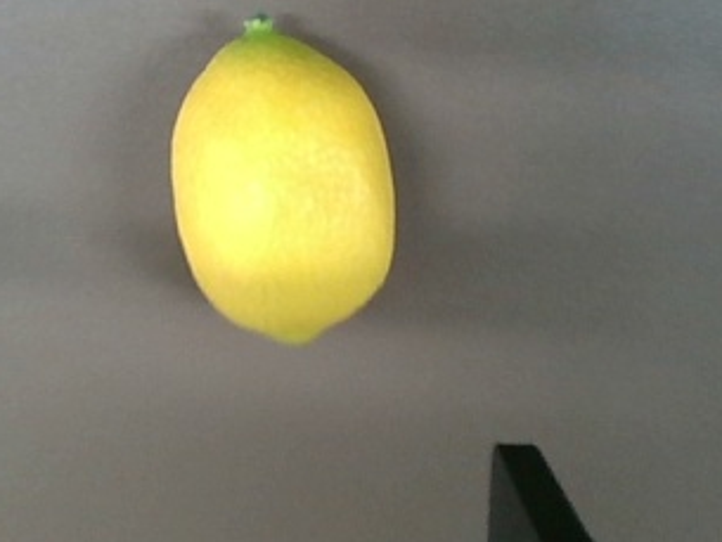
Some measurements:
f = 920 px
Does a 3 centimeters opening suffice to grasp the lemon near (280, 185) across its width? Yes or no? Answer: No.
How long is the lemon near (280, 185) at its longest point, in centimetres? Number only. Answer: 8.8
